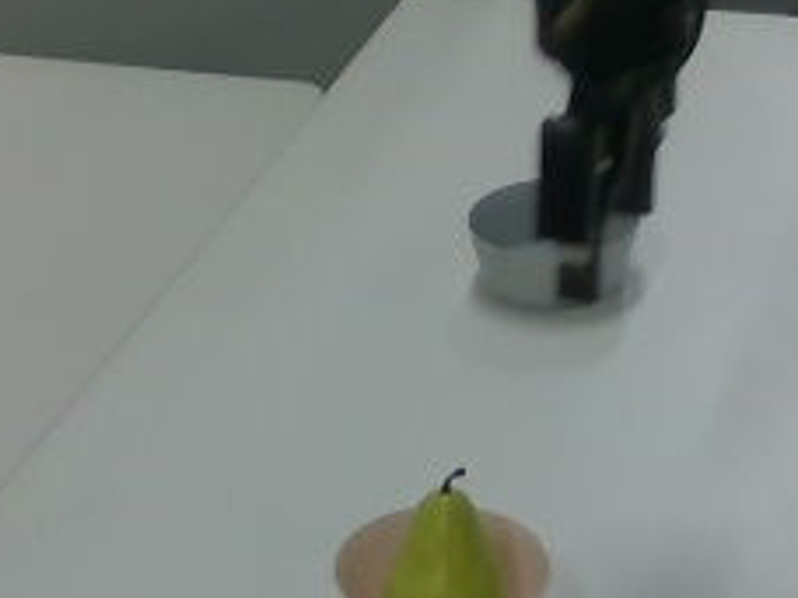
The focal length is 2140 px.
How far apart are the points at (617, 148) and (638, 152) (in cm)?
8.5
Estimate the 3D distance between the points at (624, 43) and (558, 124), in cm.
4.8
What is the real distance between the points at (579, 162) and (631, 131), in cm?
4.6
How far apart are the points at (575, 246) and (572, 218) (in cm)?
2.8
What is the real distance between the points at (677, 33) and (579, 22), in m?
0.05
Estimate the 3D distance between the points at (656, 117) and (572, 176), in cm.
9.4
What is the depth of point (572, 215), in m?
1.02
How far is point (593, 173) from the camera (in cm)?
100.2
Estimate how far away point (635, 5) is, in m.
0.98
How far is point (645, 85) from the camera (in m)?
1.05
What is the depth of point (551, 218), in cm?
102.3
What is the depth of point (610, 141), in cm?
102.9
